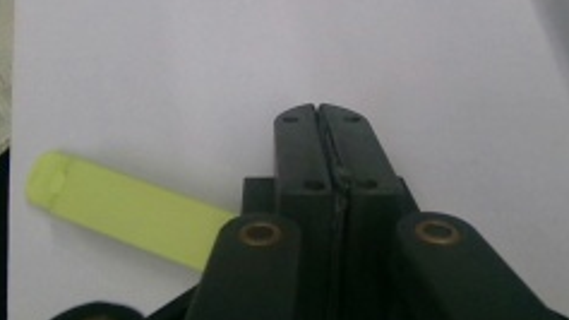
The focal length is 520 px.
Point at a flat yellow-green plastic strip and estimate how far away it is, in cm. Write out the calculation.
Position in the image: (126, 210)
Edges: (114, 237), (137, 179)
Size in pixels = sqrt((137 - 114)^2 + (237 - 179)^2) = 62 px
True size: about 1.3 cm
Distance = focal length * true size / size in pixels = 520 * 1.3 / 62 = 10.9 cm
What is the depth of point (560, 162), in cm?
11.0
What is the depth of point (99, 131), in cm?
12.6
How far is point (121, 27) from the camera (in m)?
0.134
